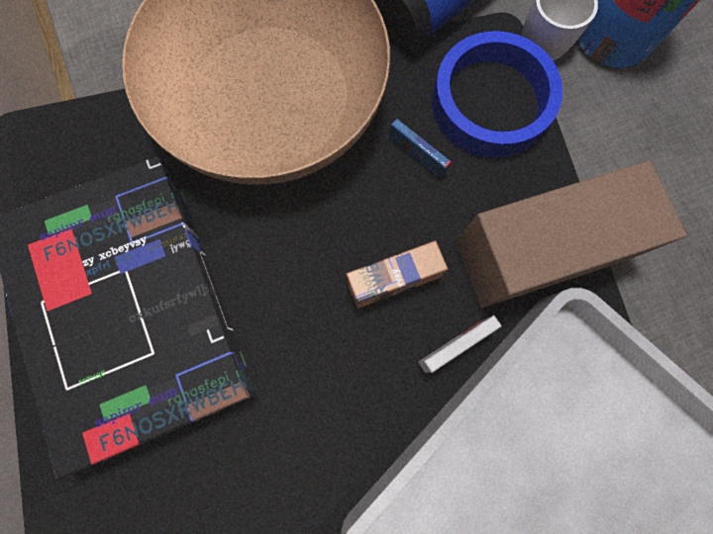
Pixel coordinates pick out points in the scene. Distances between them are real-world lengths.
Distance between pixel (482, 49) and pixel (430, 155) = 10.3 cm
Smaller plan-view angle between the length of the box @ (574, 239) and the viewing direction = 69°
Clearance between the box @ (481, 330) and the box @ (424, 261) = 4.2 cm
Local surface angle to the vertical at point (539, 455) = 90°
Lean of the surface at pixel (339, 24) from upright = 41°
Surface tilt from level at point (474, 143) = 90°
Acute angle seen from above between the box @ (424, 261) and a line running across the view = 21°
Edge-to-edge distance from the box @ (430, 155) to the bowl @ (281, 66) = 1.9 cm
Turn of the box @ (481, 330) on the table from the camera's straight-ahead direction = 55°
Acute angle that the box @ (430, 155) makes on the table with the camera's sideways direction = 41°
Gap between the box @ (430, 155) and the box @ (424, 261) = 5.9 cm
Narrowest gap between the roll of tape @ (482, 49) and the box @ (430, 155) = 2.3 cm
